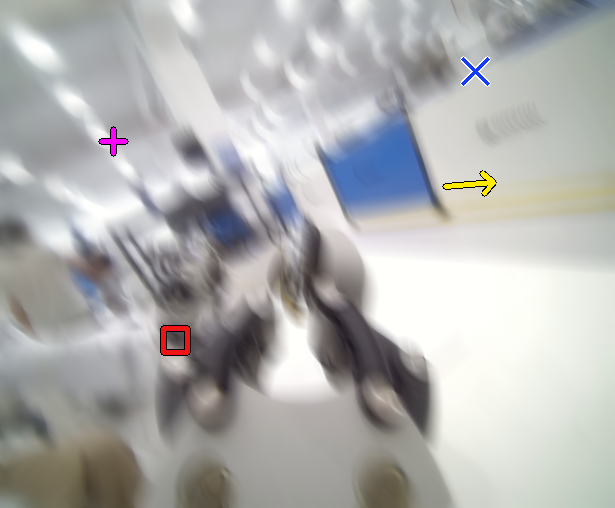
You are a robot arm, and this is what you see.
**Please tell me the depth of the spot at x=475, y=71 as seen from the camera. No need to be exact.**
Depth: 1.5 m.

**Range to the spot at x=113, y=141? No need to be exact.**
That's 3.9 m.

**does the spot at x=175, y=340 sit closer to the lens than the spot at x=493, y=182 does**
Yes.

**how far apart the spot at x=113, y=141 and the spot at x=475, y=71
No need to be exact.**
approx 5.2 m

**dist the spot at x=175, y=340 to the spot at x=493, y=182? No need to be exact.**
About 2.4 m.

